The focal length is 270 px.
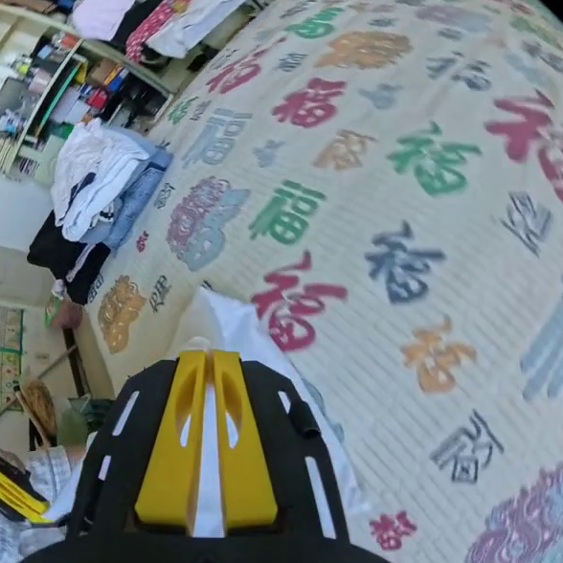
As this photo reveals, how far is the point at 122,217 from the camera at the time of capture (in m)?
0.512

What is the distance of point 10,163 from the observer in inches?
43.31

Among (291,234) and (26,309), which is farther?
(26,309)

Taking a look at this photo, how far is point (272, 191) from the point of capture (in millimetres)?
364

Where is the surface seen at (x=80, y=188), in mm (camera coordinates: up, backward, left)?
(203, -410, 355)

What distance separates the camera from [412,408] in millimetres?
209

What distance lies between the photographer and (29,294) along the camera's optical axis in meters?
1.469

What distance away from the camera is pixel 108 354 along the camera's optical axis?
462 mm

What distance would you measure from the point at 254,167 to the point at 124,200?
0.996 feet

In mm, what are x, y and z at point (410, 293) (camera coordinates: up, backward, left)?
(-5, -243, -120)

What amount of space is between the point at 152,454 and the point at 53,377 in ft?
5.660

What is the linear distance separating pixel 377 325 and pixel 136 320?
407 millimetres

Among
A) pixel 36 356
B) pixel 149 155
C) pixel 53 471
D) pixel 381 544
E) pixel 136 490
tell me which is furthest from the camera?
pixel 36 356

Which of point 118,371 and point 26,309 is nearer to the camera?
point 118,371

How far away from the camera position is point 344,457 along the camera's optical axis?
21.7 cm

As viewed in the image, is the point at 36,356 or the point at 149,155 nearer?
the point at 149,155

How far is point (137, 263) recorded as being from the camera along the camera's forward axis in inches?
19.33

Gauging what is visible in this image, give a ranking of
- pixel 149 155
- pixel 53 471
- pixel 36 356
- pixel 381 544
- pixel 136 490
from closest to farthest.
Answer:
pixel 136 490 < pixel 381 544 < pixel 53 471 < pixel 149 155 < pixel 36 356

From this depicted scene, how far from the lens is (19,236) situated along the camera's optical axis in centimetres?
164.6

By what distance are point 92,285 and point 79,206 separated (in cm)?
24.7

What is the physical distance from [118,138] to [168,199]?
171mm

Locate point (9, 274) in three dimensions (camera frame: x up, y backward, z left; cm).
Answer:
(23.4, -144.4, 211.0)

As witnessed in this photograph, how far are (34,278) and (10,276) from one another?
223 mm
